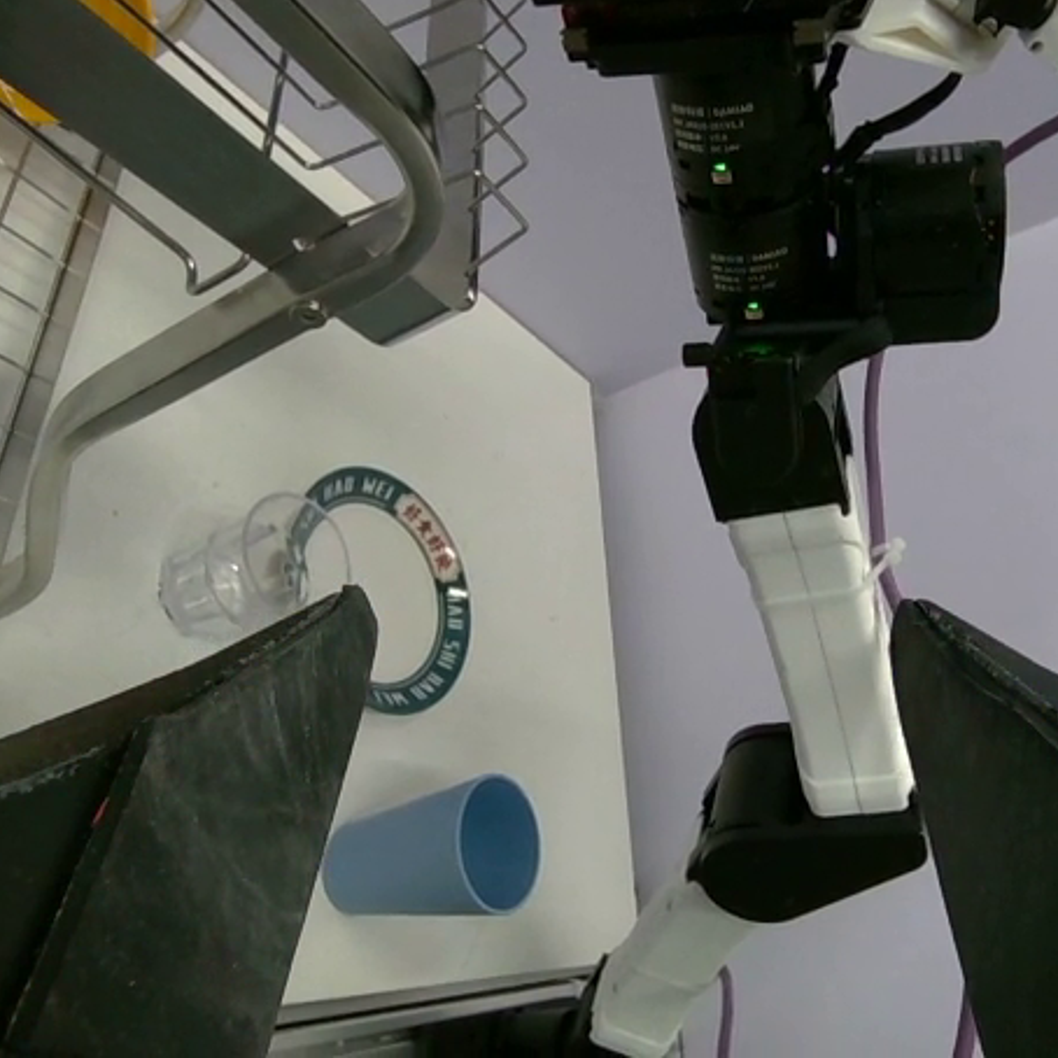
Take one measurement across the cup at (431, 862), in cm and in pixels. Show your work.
Real span ≈ 7.2 cm
Edges: (431, 795), (431, 914)
Span in the image = 914 − 795 = 119 px
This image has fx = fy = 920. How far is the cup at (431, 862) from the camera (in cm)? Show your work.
Distance = focal length × real span / span in the image = 920 × 7.2 / 119 = 55.7 cm
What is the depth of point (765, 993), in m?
0.904
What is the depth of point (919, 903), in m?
0.865
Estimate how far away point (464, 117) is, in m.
0.314
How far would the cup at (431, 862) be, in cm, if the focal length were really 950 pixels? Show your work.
Distance = focal length × real span / span in the image = 950 × 7.2 / 119 = 57.5 cm
